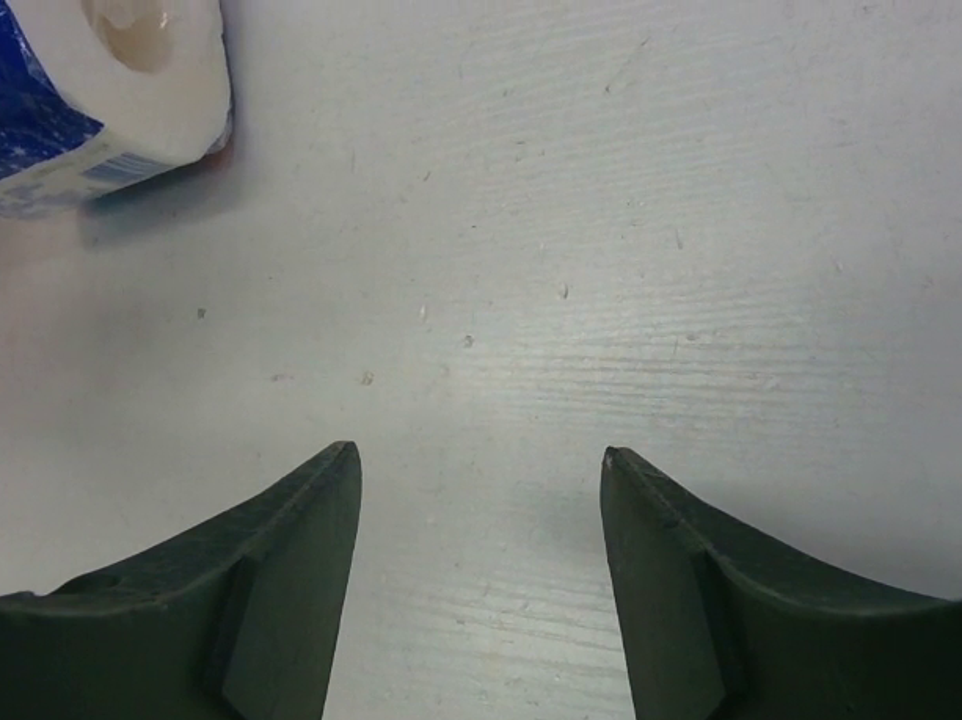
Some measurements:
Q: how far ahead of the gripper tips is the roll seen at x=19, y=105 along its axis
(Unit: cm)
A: 13.0
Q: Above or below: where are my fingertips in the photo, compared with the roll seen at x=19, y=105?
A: below
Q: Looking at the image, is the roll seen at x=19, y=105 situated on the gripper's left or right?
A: left
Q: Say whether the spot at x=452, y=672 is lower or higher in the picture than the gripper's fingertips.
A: lower
